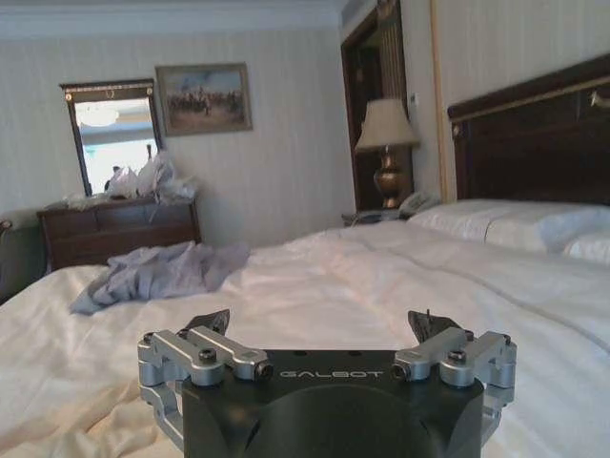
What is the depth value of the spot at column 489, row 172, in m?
1.827 m
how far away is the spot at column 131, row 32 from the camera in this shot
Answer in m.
3.180 m
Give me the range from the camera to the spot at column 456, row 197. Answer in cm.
219.4 cm
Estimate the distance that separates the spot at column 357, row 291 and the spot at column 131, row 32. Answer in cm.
335.0 cm
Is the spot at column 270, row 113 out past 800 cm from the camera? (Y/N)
N
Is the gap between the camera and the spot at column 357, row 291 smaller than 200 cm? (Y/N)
Y
